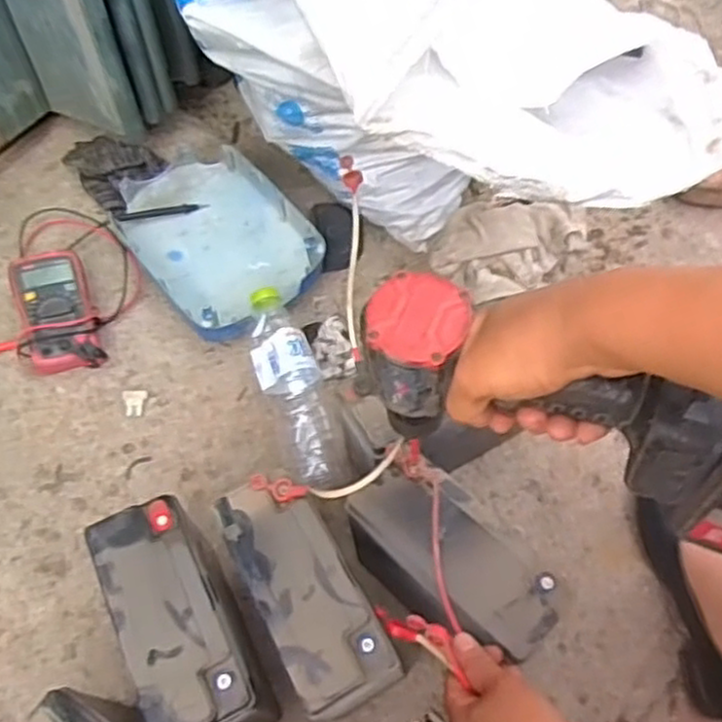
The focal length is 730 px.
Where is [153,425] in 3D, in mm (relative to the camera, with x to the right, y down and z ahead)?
(-226, 70, 795)

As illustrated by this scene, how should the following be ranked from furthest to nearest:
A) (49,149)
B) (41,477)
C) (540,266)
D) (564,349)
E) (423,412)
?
(49,149) > (540,266) > (41,477) > (423,412) > (564,349)

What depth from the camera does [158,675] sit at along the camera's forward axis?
20.33 inches

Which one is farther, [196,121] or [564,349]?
[196,121]

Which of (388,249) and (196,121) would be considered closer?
(388,249)

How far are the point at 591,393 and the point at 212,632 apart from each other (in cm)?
32.9

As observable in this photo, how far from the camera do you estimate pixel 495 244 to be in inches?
33.37

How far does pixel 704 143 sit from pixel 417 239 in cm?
36.7

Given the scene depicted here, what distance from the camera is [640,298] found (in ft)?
0.972

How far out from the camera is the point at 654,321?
29.3 cm

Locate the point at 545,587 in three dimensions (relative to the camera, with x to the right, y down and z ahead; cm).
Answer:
(13.6, 16.7, 53.8)

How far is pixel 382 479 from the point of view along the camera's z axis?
582mm

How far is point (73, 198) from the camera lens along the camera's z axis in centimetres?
90.4

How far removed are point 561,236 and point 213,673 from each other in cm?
61.6

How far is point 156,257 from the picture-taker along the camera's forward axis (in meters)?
0.870

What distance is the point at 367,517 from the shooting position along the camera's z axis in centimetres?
57.5

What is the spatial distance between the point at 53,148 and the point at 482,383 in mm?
790

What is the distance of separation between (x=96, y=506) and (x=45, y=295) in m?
0.241

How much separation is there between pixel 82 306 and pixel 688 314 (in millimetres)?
694

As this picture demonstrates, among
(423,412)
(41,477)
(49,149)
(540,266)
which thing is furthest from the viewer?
(49,149)

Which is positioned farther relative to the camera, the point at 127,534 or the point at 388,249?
the point at 388,249

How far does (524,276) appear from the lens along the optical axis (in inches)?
33.72

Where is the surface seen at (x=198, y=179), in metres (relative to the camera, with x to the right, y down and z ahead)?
(-0.203, -0.227, 0.915)
